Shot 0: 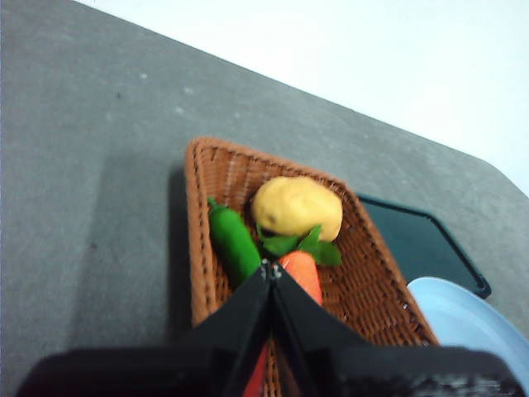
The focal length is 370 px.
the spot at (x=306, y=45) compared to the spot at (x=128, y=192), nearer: the spot at (x=128, y=192)
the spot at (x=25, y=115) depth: 35.5 cm
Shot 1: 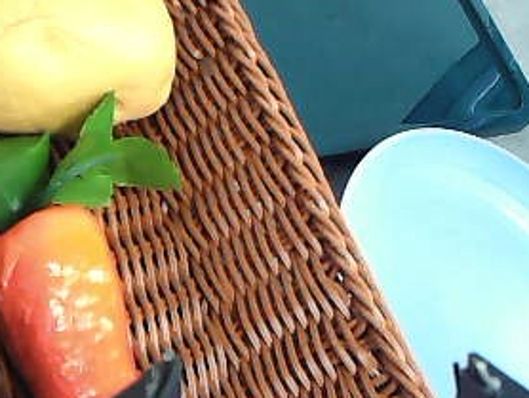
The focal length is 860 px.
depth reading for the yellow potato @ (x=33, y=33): 27.5 cm
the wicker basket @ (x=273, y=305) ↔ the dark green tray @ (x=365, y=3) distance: 24.0 cm
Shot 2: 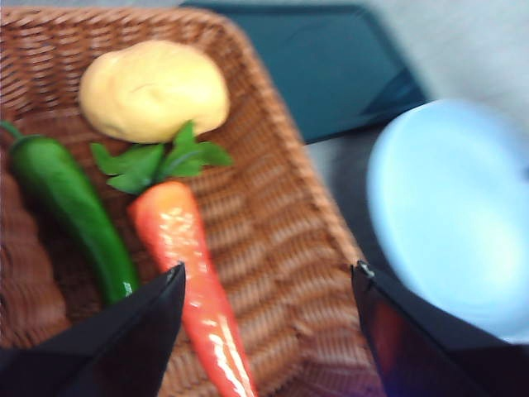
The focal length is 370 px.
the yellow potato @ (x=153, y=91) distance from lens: 22.9 cm
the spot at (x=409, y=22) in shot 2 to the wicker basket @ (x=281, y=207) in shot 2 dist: 39.6 cm
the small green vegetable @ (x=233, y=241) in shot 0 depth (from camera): 30.3 cm
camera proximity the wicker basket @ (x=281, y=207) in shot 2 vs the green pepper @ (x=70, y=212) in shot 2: the green pepper
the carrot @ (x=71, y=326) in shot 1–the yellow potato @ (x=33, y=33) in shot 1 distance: 9.2 cm
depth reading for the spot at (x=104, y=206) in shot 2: 21.7 cm
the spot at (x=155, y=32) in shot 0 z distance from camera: 66.6 cm
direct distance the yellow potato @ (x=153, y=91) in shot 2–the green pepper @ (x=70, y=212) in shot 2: 8.5 cm
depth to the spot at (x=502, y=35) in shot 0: 83.0 cm
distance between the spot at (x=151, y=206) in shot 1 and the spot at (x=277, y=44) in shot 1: 13.6 cm
